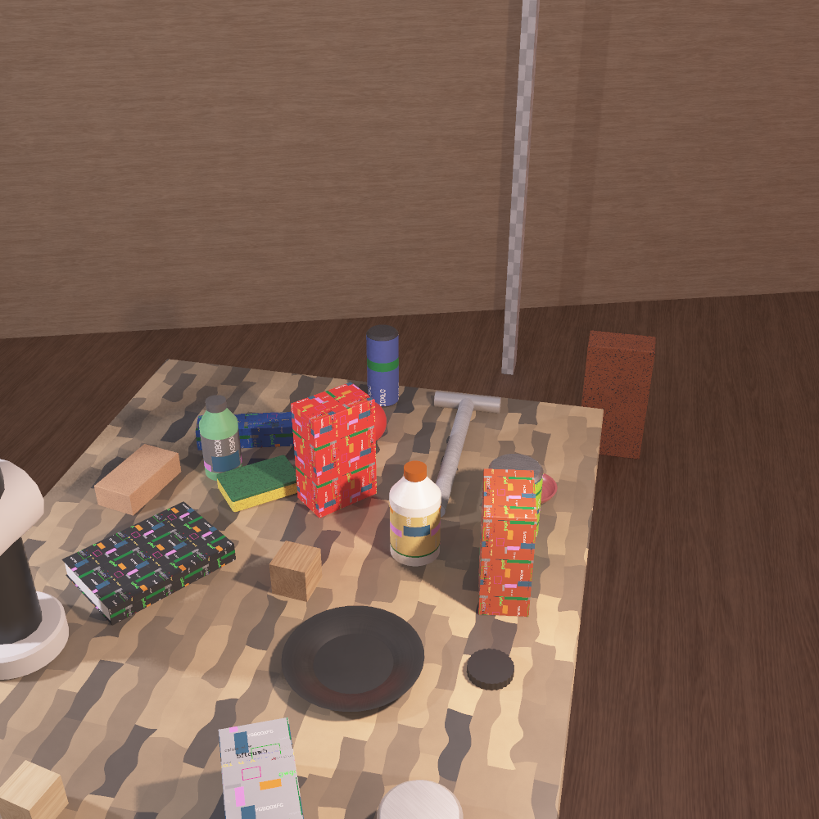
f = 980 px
The camera sees the can at <382, 364> at a depth of 1.62 meters.
From the lens, the bottle at <414, 517> is about 1.28 meters away.
Along the camera's viewing axis, the hammer at <459, 433> is 1.55 meters out.
A straight line from the bottle at <414, 517> to pixel <401, 337> would be 2.56 meters long.
